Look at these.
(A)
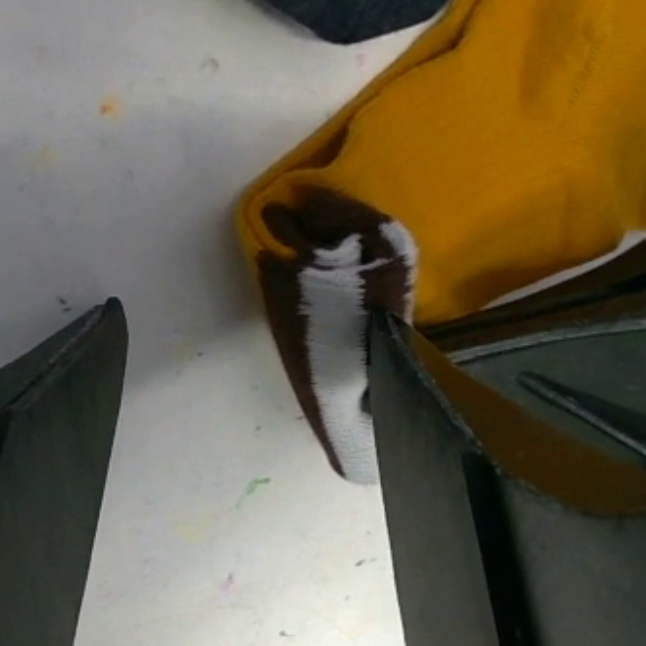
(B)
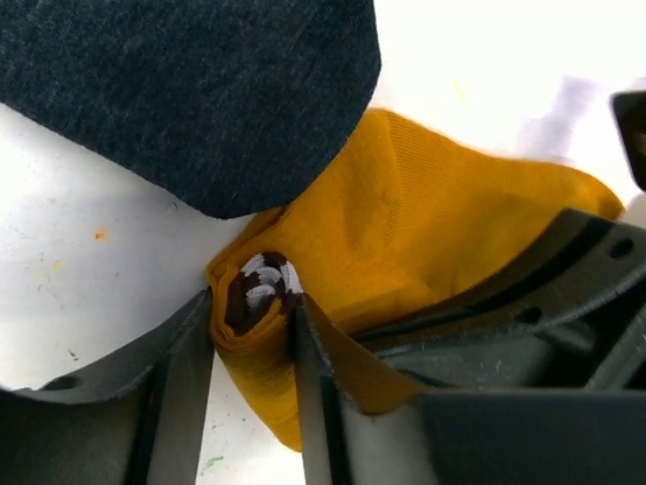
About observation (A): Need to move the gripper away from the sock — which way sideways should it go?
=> left
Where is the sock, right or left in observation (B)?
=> left
